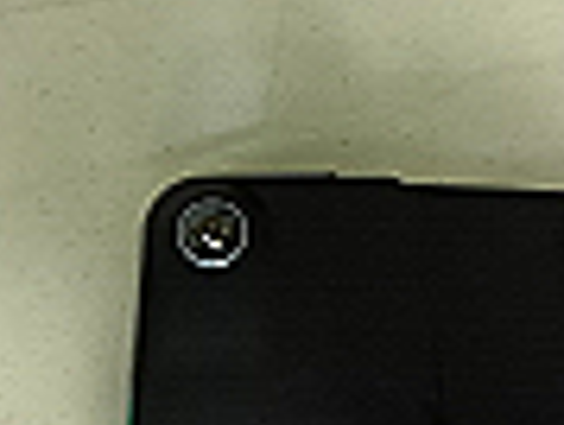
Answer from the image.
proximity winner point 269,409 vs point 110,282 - point 269,409
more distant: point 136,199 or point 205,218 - point 136,199
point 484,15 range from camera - 90 cm
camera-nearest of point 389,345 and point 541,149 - point 389,345
